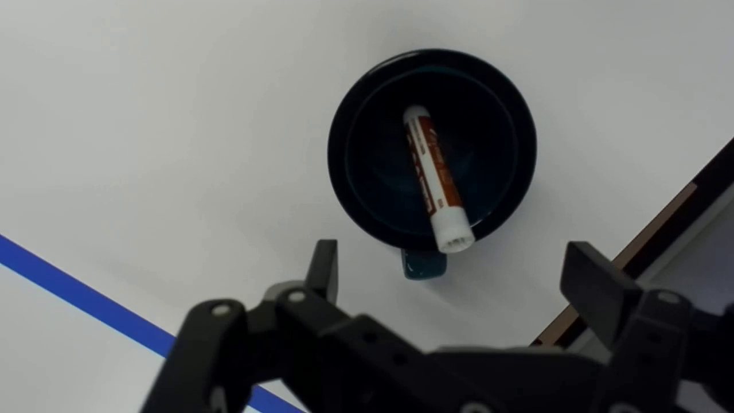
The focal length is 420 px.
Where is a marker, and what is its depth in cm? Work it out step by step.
Position in the image: (434, 166)
Endpoints: (421, 183), (450, 174)
Size in the image = √((450 − 421)² + (183 − 174)²) = 30 px
Actual size ≈ 1.6 cm
Distance = focal length × actual size / size in the image = 420 × 1.6 / 30 = 22.4 cm
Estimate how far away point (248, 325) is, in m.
0.110
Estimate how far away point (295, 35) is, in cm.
27.6
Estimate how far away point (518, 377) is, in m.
0.088
